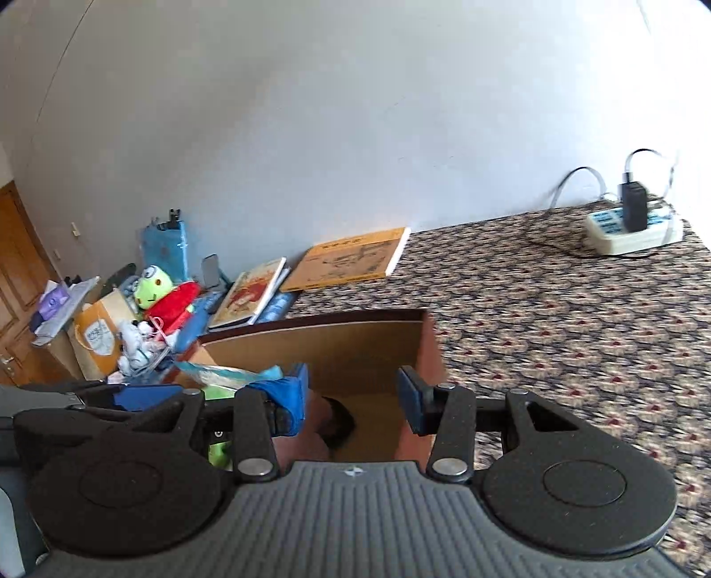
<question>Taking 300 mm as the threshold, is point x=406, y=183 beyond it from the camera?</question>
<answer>Yes</answer>
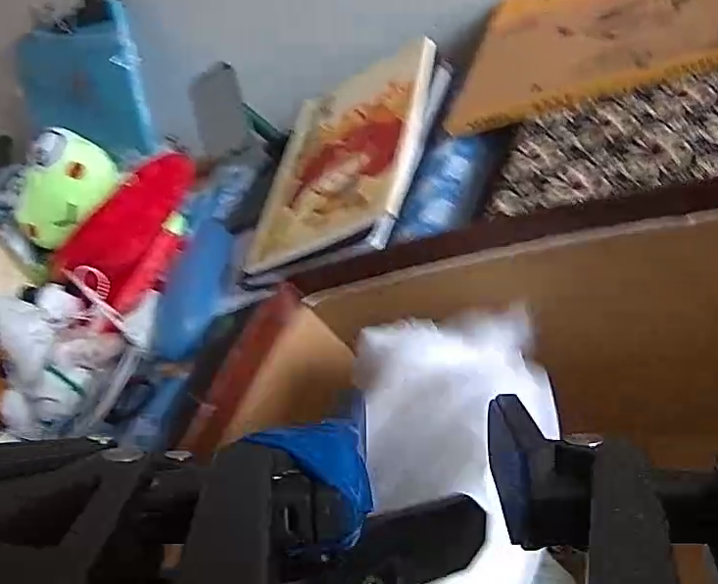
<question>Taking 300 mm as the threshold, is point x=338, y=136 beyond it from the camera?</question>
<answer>Yes</answer>
